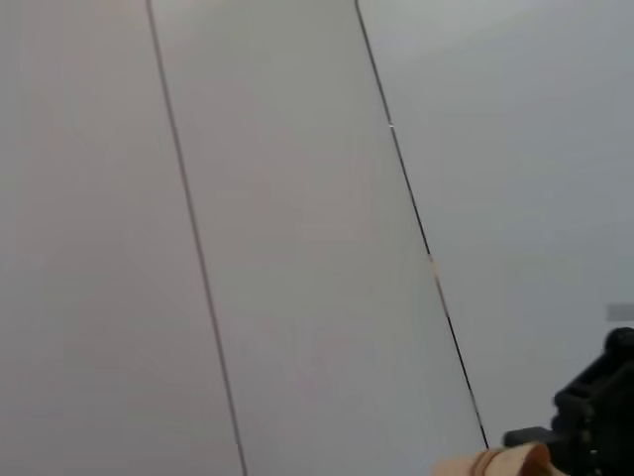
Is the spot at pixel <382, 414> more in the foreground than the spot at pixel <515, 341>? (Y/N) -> Y
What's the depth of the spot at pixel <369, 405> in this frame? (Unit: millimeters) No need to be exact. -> 574
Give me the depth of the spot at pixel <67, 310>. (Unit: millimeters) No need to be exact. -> 378
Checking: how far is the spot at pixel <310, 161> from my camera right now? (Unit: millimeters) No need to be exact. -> 619
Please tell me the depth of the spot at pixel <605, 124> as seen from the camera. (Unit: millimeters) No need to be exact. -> 640
